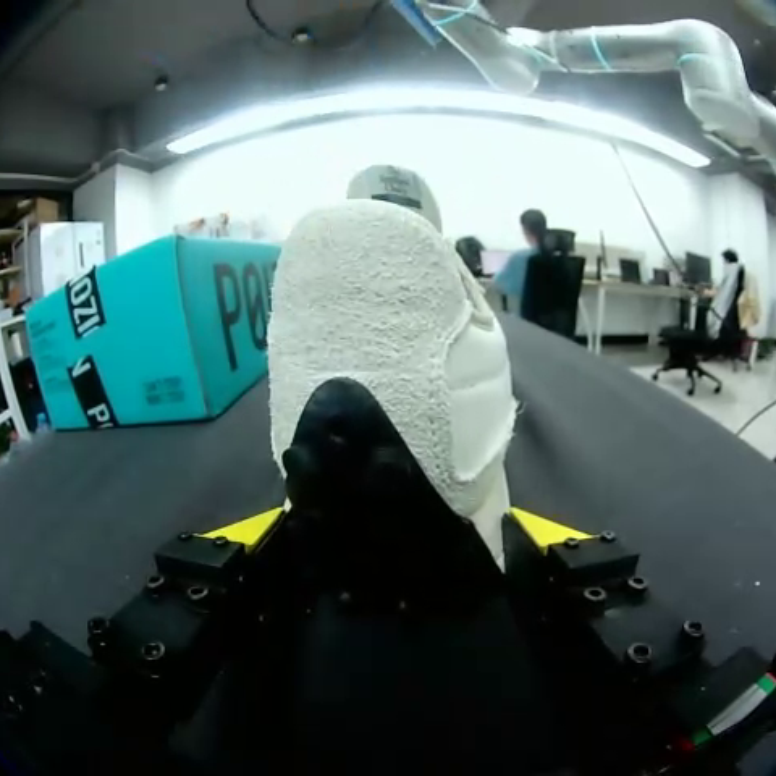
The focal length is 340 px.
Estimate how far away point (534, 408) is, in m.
0.235
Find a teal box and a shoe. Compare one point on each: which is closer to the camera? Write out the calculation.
Teal box: pixel (156, 338), depth: about 22.7 cm
Shoe: pixel (377, 303), depth: about 7.5 cm
Compare the depths: 7.5 < 22.7
Answer: shoe
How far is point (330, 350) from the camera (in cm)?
7.8
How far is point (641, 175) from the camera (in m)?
2.500
